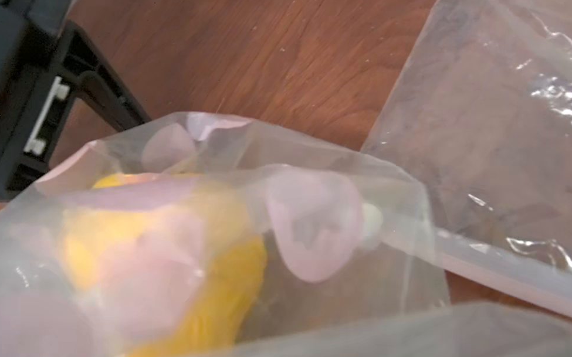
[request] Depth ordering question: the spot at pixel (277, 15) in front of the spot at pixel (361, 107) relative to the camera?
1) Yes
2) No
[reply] 2) No
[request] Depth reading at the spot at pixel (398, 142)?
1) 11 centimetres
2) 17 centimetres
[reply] 2) 17 centimetres
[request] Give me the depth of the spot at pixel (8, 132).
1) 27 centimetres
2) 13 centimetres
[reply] 2) 13 centimetres
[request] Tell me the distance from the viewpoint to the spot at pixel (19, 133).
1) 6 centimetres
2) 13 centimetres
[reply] 2) 13 centimetres
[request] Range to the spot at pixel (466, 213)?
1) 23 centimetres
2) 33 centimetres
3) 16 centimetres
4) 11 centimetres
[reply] 3) 16 centimetres
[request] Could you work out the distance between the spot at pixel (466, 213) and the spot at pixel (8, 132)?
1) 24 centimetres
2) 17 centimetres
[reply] 2) 17 centimetres
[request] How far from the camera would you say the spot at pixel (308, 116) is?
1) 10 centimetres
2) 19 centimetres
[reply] 2) 19 centimetres
